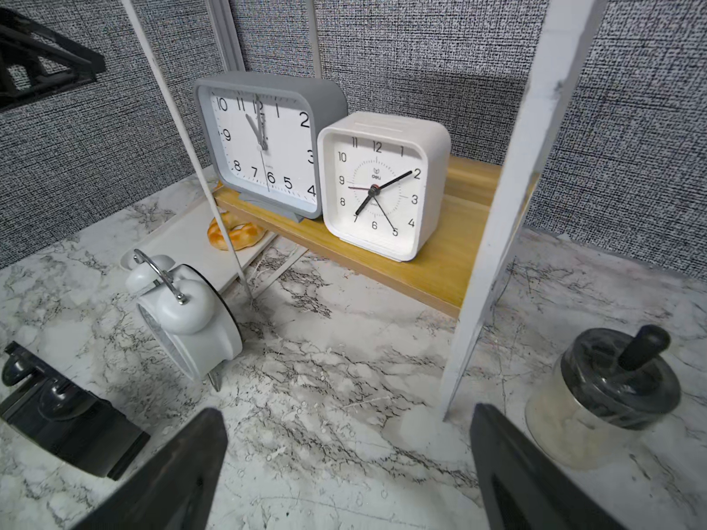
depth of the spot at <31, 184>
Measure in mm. 569
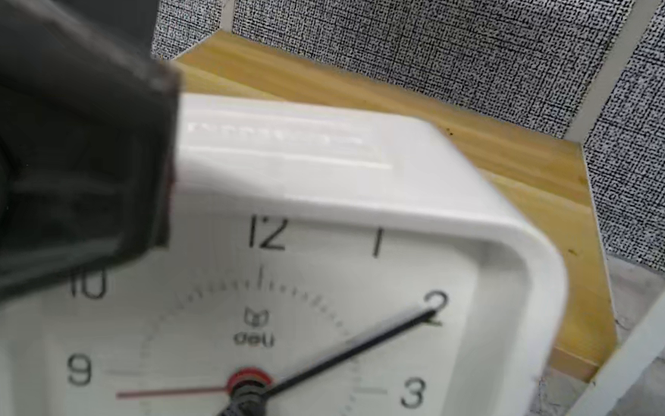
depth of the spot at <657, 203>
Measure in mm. 612
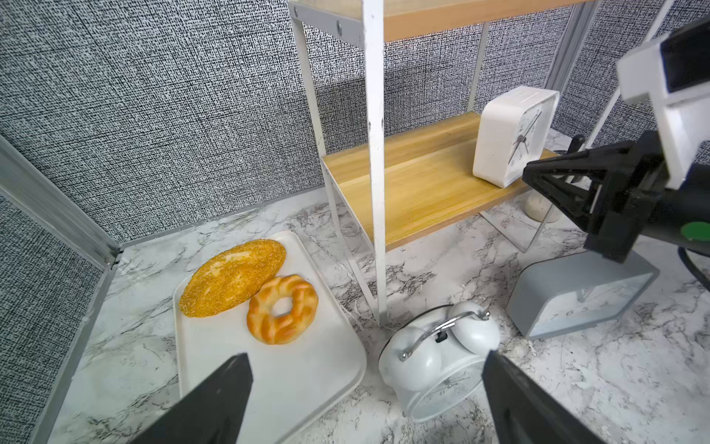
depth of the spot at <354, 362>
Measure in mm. 325
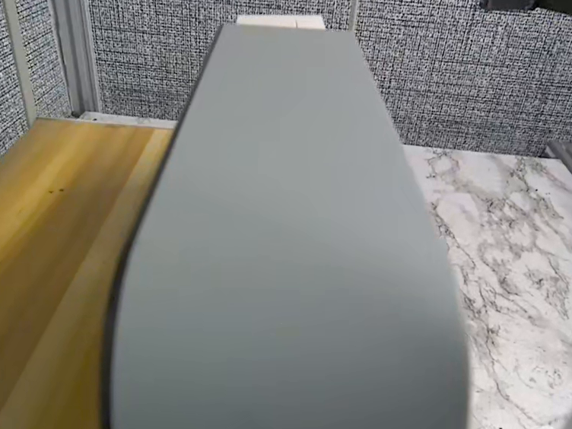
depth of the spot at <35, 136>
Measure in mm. 311
